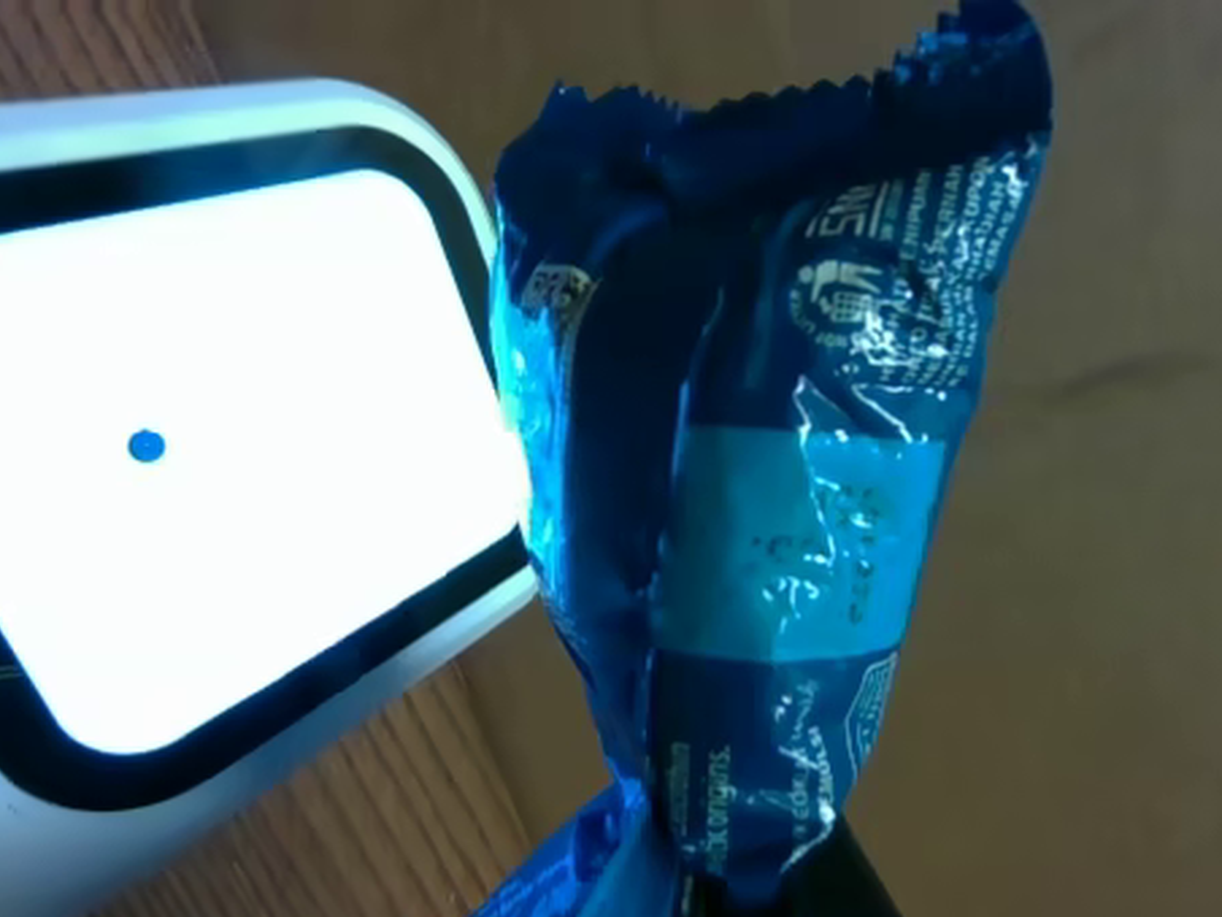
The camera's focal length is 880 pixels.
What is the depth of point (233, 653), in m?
0.110
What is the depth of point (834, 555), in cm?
6.2
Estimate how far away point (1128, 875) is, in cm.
22.6
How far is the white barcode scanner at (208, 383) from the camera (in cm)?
11.1
